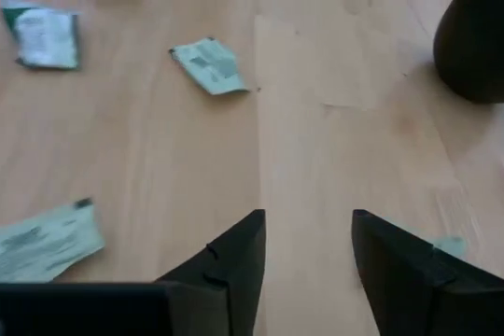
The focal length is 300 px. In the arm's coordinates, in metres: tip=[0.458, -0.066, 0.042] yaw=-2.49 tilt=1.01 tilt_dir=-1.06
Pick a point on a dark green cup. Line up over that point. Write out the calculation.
Dark green cup: pixel (501, 47)
Spot straight below the gripper: (278, 264)
Offset right in the picture ≈ 0.149 m
Offset up in the picture ≈ 0.147 m
Picture right, in the arm's axes = (cos(yaw), sin(yaw)) = (cos(-2.49), sin(-2.49)) = (-0.795, -0.606)
Picture up, in the arm's axes = (-sin(yaw), cos(yaw)) = (0.606, -0.795)
Move = offset right × picture right + offset up × picture up = 0.149 × (-0.795, -0.606) + 0.147 × (0.606, -0.795) = (-0.029, -0.207) m
Goal = tip + move = (0.458, -0.066) + (-0.029, -0.207) = (0.429, -0.273) m
Length of the move = √((-0.029)² + (-0.207)²) = 0.209 m
Lined up already (within 0.02 m)? 0.209 ≥ 0.02, so no
